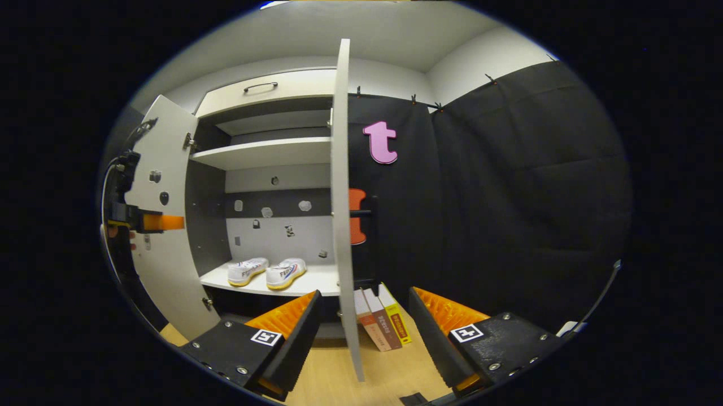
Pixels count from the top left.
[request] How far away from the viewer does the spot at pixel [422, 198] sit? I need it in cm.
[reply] 96.1 centimeters.
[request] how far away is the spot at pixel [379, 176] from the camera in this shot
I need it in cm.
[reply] 94.4 centimeters.
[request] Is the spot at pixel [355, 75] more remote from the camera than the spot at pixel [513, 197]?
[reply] Yes.
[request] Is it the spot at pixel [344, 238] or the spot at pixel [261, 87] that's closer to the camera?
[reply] The spot at pixel [344, 238].
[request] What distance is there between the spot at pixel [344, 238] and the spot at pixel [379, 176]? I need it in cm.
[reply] 80.3 centimeters.
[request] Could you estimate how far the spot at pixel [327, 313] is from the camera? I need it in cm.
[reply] 54.7 centimeters.
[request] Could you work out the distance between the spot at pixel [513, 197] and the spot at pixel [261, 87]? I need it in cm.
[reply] 111.7 centimeters.
